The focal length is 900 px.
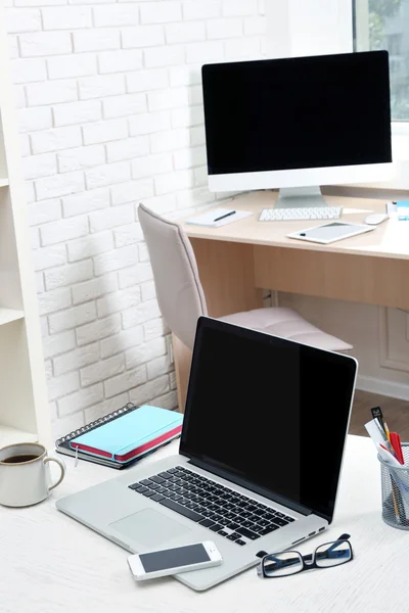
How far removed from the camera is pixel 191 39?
128 inches

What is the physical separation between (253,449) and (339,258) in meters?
2.07

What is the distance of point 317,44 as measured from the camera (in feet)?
11.8

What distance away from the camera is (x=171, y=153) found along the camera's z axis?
3.25 meters

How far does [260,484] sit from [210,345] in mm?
252

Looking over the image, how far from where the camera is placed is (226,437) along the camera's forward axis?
57.9 inches

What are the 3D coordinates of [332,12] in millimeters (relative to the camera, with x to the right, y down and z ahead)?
(509, -1166, 3568)

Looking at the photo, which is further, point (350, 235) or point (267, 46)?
point (267, 46)

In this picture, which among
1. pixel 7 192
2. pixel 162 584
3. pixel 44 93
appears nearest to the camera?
pixel 162 584

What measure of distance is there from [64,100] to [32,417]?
1.06 m

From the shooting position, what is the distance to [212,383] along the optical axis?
59.2 inches

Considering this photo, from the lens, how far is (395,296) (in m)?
3.26

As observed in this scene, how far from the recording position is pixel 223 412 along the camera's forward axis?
1478 mm

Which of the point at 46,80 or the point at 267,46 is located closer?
the point at 46,80

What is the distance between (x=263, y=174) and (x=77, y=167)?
0.69m

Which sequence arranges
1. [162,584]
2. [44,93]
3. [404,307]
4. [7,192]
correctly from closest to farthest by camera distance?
[162,584]
[7,192]
[44,93]
[404,307]

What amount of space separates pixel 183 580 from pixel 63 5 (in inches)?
82.2

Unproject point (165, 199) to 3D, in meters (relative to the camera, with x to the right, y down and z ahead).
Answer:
(-0.14, -0.39, 3.26)

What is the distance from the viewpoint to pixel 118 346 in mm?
3178

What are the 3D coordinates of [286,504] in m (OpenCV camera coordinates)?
(0.12, 0.30, 1.36)

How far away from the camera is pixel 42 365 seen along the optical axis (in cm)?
230

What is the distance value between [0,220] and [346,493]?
1.17 metres

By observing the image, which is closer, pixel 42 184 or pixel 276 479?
pixel 276 479
